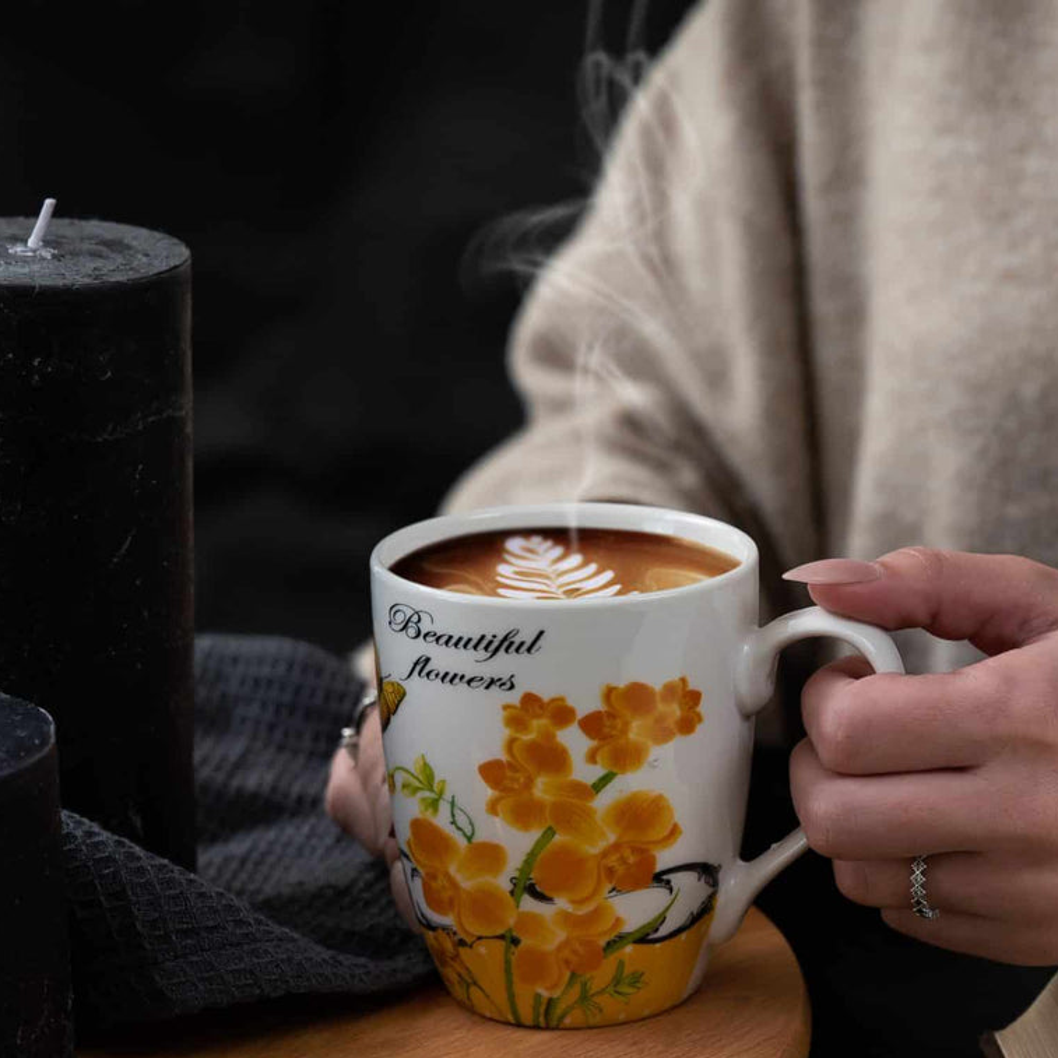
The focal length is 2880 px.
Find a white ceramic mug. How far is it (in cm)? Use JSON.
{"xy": [582, 770], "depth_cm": 61.8}
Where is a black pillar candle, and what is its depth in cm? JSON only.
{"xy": [44, 491], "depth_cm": 60.7}
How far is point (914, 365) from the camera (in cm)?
89.4
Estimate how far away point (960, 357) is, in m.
0.874
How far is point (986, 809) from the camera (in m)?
0.620
